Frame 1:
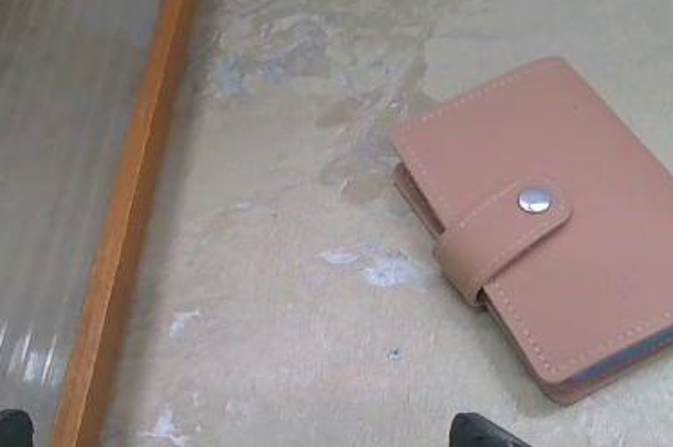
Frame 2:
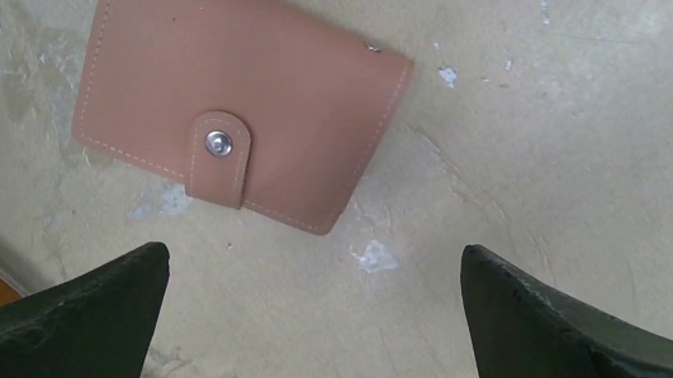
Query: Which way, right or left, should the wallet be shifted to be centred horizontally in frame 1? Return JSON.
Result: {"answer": "left"}
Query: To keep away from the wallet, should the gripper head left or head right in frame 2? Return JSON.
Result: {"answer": "right"}
